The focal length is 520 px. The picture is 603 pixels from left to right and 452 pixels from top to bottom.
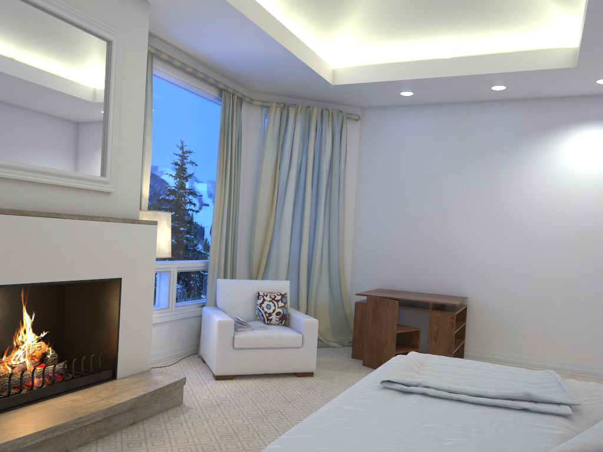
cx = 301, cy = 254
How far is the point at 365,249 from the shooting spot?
5.54m

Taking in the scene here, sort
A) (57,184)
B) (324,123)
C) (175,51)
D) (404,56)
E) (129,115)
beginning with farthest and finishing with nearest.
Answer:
(324,123), (404,56), (175,51), (129,115), (57,184)

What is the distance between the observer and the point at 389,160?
542cm

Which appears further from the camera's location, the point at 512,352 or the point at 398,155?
the point at 398,155

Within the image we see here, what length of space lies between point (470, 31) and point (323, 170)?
1844 millimetres

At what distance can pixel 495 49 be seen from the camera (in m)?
4.30

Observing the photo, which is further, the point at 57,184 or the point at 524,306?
the point at 524,306

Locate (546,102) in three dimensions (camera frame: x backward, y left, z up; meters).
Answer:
(-4.80, -2.26, 1.40)

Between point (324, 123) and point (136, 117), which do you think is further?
point (324, 123)

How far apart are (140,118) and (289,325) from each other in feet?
6.57

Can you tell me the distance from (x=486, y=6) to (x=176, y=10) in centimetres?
234

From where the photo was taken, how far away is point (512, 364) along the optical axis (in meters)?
4.92

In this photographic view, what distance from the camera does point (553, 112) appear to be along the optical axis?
4780 millimetres

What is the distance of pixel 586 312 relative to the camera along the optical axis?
4.67 m

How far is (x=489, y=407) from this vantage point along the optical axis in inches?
71.7

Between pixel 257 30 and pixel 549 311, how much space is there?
11.5 ft

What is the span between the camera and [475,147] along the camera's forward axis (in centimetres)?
507

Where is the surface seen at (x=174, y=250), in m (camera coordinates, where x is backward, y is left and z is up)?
(-4.40, 1.07, 0.03)

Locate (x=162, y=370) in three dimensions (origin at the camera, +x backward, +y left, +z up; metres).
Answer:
(-4.01, 1.07, -0.90)

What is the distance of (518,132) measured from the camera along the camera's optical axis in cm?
491

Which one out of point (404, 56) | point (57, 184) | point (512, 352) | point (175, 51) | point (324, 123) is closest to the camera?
point (57, 184)

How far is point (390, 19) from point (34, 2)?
2.81 meters

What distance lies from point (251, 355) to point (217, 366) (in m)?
0.26
